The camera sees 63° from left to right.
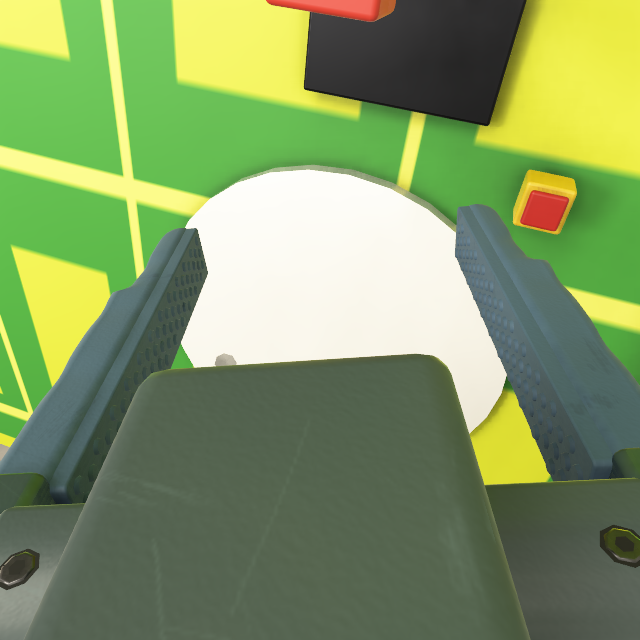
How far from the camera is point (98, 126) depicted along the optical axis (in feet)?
1.244

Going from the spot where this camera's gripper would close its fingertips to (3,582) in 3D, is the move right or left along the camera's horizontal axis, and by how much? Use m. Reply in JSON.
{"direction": "left", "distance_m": 0.038}

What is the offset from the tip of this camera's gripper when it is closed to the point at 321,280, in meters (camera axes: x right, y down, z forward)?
(-0.001, -0.003, 0.204)

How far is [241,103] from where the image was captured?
1.102 feet

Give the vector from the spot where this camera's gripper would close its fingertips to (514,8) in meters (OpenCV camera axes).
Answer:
(0.093, -0.127, 0.087)

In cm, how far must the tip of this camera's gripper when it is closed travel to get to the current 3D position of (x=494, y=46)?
17.4

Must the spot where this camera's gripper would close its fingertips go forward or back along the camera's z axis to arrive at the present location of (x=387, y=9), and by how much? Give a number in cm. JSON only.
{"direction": "back", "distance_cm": 2.3}

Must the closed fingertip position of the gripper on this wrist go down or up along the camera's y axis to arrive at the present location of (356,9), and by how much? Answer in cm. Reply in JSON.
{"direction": "up", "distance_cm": 5.5}

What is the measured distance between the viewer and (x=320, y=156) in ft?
1.114

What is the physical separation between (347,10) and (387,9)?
15 mm

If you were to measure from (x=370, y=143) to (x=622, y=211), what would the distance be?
153 millimetres

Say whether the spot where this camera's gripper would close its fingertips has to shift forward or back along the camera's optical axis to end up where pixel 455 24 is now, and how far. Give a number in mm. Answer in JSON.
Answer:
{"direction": "forward", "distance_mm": 98}

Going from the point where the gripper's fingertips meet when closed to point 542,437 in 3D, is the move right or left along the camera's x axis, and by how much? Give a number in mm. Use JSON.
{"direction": "right", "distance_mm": 39}

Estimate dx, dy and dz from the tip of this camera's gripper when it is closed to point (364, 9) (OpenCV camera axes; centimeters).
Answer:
(0.9, -5.5, -3.3)

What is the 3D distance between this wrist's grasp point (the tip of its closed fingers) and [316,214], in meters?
0.186

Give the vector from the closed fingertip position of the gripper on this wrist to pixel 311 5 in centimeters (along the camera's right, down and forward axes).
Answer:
(-0.5, -5.8, -2.9)

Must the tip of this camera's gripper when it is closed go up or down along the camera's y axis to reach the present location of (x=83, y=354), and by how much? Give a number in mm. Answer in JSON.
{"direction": "down", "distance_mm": 33}

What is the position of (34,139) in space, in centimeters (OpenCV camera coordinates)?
(-22.2, -14.1, 40.4)

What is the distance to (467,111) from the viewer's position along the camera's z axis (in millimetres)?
286

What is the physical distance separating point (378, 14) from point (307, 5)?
0.019 metres
